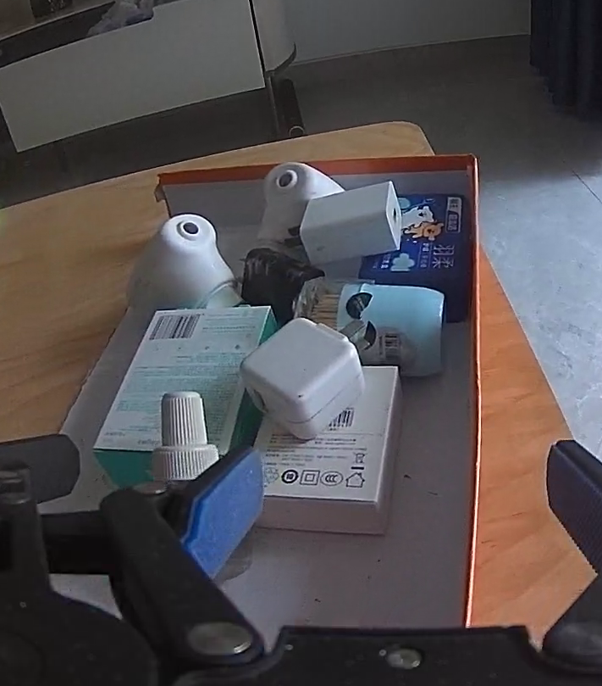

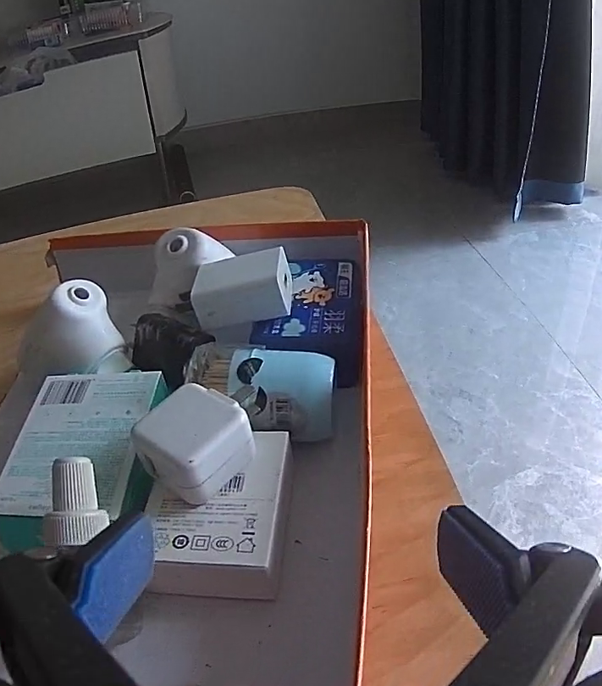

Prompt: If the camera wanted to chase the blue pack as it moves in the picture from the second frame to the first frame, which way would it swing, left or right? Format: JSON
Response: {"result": "right"}

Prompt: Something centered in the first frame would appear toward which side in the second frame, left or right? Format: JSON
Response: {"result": "left"}

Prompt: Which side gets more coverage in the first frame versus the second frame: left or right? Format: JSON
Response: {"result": "left"}

